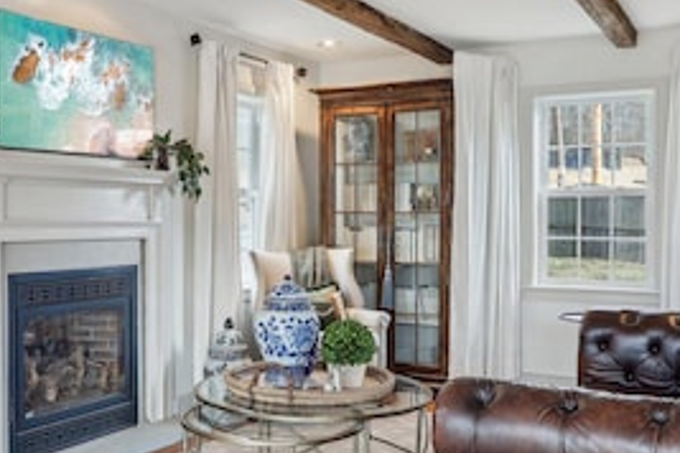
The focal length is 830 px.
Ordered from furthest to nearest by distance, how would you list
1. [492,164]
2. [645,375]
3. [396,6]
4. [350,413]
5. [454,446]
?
[492,164] → [396,6] → [645,375] → [350,413] → [454,446]

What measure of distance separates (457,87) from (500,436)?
13.7 ft

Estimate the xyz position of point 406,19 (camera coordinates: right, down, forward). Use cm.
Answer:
(41, -132, 535)

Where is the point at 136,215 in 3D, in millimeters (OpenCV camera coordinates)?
(-1174, -64, 4711)

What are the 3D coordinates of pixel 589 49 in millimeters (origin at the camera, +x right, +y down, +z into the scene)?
(1711, -1218, 5861)

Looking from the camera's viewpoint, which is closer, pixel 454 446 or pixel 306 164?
pixel 454 446

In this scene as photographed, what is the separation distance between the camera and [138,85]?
475 cm

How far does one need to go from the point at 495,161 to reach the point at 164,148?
2.38m

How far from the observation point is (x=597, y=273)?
586cm

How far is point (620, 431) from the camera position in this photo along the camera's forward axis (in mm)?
2049

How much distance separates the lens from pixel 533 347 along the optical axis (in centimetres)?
598

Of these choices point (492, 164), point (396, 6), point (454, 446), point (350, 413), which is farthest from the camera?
point (492, 164)

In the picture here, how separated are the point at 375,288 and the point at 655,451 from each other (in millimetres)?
4496

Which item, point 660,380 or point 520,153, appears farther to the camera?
point 520,153

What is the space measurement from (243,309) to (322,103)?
6.07 feet

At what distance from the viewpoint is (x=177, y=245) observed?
5.05 metres

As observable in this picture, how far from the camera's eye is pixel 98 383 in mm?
4569

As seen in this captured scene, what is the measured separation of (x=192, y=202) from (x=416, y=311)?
2071 millimetres

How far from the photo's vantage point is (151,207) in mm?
4813

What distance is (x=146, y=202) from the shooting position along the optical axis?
15.7ft

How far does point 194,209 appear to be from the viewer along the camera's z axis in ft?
17.0

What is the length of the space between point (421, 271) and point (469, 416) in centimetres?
414

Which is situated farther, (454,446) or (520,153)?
(520,153)
